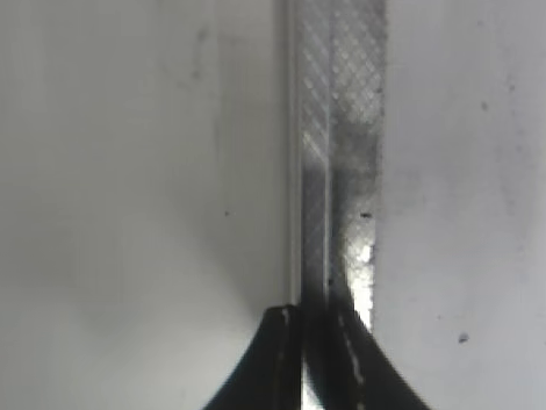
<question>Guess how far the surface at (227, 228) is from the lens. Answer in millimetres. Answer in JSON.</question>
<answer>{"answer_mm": 116}</answer>
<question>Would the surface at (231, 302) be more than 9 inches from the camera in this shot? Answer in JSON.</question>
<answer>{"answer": false}</answer>
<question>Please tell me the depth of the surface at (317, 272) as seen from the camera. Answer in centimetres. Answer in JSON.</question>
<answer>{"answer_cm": 11.7}</answer>
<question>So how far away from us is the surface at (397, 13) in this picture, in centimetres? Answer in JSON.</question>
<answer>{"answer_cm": 10.5}</answer>
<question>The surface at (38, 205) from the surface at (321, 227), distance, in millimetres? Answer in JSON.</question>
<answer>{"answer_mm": 55}</answer>
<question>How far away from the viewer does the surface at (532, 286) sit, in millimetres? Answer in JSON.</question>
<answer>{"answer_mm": 125}</answer>
